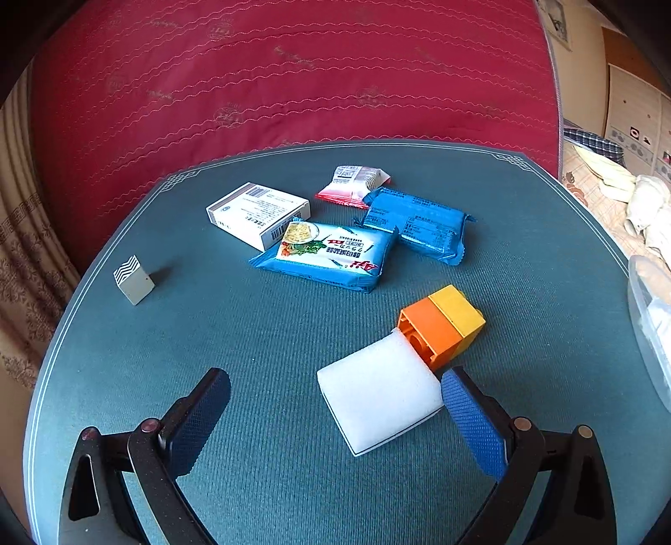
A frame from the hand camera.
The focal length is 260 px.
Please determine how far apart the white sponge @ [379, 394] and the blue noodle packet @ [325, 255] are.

Approximately 4.1 in.

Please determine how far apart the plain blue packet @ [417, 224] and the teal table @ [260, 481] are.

Approximately 8.1 in.

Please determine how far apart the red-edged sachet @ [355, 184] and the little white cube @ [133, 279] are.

Approximately 9.2 in.

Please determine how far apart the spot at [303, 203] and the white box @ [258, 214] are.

Approximately 1.7 in.

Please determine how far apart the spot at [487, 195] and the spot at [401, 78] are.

Approximately 15.2 in.

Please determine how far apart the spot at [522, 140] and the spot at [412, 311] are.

Approximately 28.6 in.

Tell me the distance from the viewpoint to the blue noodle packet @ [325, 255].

Approximately 7.1 in.

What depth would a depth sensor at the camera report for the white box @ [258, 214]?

Approximately 8.9 in.

